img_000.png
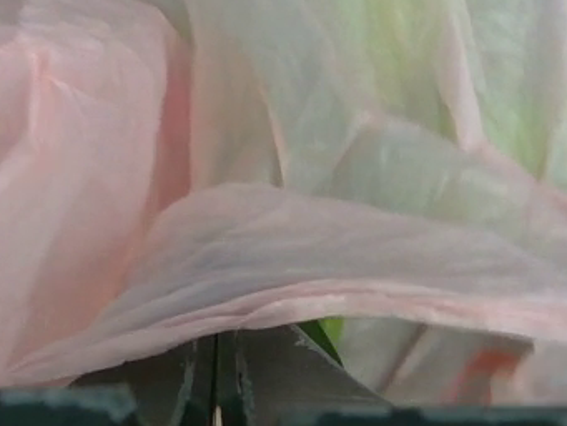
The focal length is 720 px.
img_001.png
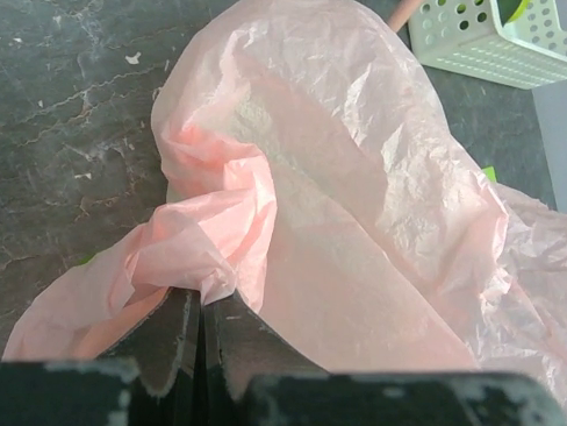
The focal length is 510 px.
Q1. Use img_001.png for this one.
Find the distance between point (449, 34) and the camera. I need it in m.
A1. 0.466 m

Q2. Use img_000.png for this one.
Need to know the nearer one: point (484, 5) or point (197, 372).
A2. point (197, 372)

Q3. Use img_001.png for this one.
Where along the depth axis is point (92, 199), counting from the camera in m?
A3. 0.250 m

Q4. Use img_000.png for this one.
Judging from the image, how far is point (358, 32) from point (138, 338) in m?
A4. 0.173 m

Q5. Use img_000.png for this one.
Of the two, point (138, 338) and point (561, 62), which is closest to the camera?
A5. point (138, 338)

